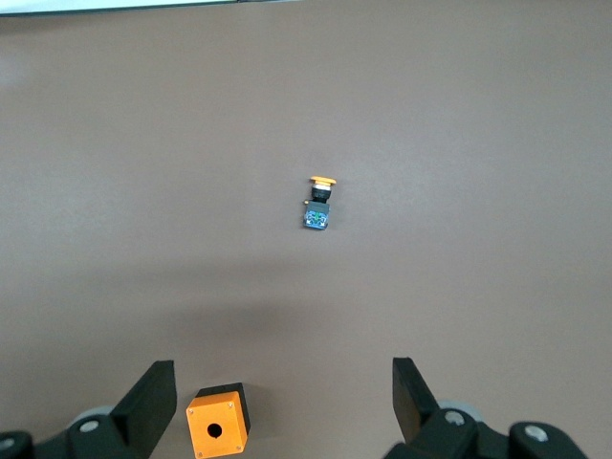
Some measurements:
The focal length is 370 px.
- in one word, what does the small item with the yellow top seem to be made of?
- plastic
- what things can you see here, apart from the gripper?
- an orange and black box and a small blue, black and yellow item
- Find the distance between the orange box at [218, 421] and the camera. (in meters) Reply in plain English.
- Its depth is about 0.533 m.
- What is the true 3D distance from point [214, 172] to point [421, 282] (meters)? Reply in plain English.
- It's about 0.366 m.
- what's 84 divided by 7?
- it's 12
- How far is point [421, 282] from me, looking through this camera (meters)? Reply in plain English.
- It's about 0.578 m away.
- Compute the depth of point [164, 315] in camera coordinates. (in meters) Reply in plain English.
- I'd say 0.592 m.
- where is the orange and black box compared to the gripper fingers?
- it's between the two gripper fingers, closer to the left one.
